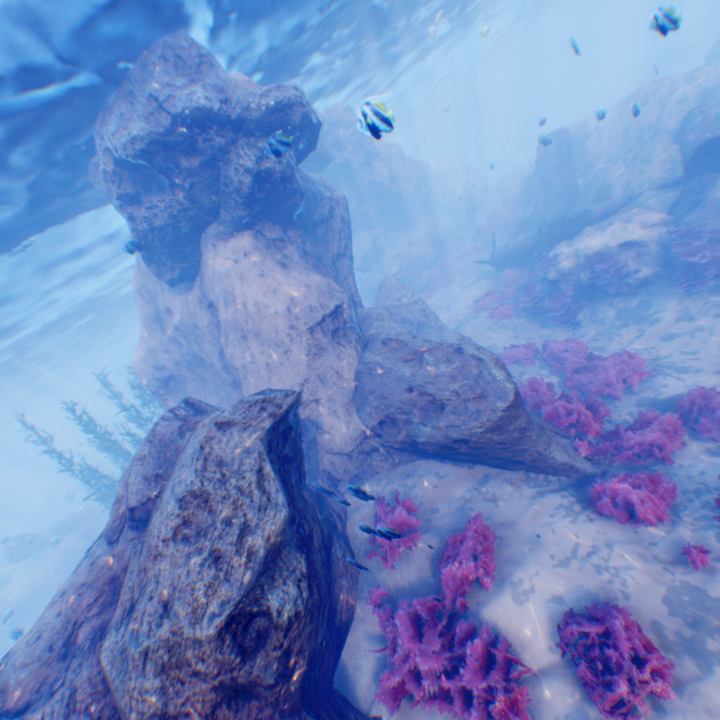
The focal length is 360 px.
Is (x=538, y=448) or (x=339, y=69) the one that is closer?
(x=538, y=448)

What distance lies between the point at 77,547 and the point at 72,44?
3074 centimetres

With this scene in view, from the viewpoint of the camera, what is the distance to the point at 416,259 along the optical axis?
25.4 m

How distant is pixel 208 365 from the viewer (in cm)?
1330

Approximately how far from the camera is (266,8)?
10.7m

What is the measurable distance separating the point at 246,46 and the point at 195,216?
626 cm

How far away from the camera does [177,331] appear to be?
13.5m

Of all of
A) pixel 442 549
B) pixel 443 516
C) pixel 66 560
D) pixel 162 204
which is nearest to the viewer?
pixel 442 549

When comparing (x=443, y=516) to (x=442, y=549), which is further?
(x=443, y=516)

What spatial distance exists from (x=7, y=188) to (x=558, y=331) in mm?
18663

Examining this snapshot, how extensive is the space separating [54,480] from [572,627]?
8406 cm

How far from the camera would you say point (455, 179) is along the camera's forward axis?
33594 millimetres

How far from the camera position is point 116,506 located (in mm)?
6801

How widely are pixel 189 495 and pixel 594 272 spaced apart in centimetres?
1512

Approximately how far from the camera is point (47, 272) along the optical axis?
16406 mm

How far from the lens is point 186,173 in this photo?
31.0 ft

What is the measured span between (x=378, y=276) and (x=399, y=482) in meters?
18.7

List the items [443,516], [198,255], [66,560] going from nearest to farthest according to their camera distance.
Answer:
[443,516], [198,255], [66,560]

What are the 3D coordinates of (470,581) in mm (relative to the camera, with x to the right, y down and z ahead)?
(1768, 3526, 5742)

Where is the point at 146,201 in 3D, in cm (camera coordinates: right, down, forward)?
(-614, -456, 1038)

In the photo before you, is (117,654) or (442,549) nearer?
(117,654)

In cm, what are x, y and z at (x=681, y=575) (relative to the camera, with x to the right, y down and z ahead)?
(437, 293, 490)

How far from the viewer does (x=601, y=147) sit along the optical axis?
18562 millimetres
